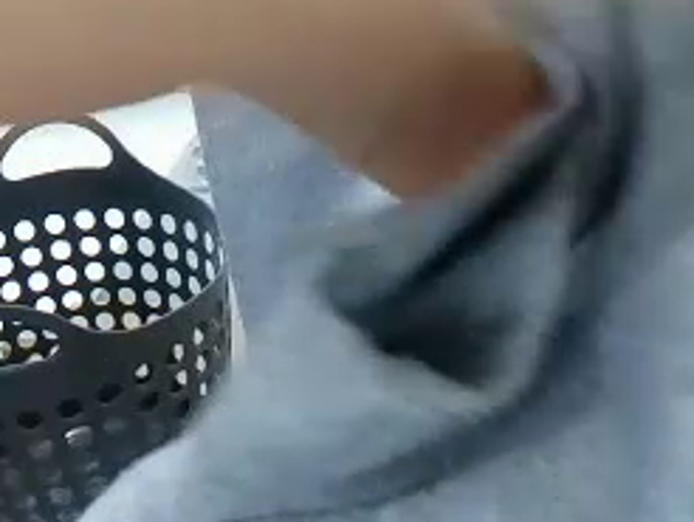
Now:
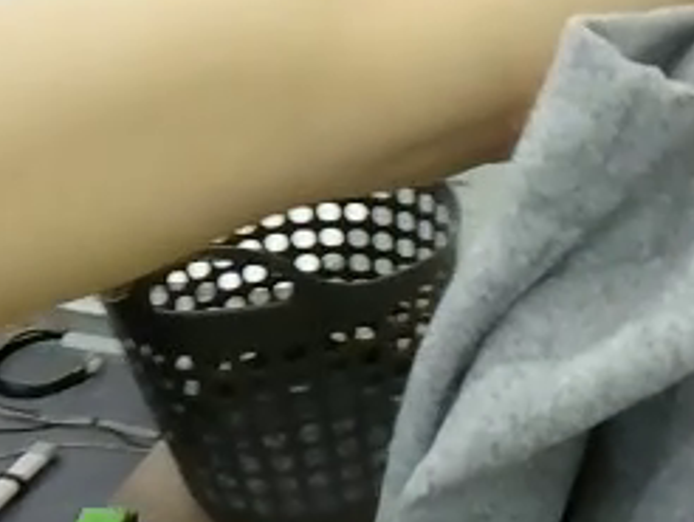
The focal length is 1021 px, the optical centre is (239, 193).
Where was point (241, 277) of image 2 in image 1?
[2, 334]
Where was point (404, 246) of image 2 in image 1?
[173, 277]
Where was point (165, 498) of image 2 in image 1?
out of view
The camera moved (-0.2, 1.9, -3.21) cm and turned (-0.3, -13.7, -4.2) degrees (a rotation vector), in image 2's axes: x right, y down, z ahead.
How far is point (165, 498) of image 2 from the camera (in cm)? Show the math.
In image 1: out of view, so can't triangulate
Depth ≈ 72.3 cm
